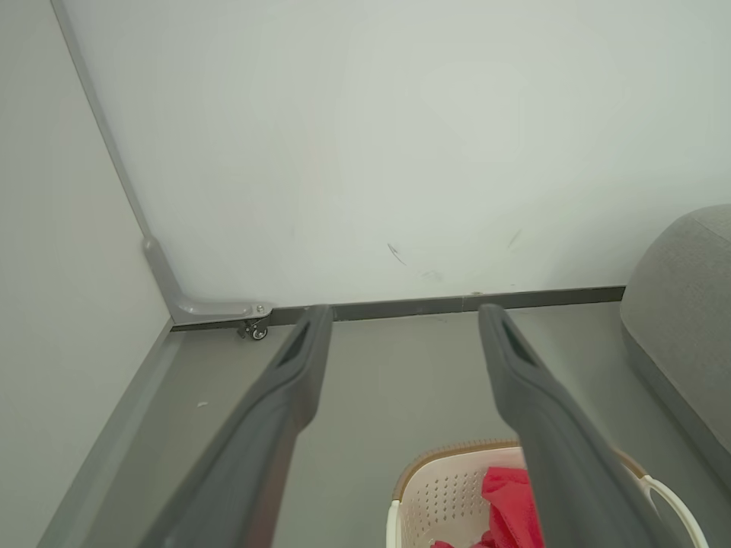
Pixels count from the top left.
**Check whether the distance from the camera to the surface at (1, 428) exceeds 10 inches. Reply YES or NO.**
YES

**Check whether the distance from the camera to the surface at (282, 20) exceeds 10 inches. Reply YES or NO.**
YES

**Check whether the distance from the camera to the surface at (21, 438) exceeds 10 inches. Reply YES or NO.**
YES

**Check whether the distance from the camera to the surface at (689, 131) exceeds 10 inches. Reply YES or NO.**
YES

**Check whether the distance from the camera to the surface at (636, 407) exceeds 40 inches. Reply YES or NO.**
NO

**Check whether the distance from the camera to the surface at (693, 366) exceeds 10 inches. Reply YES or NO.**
YES

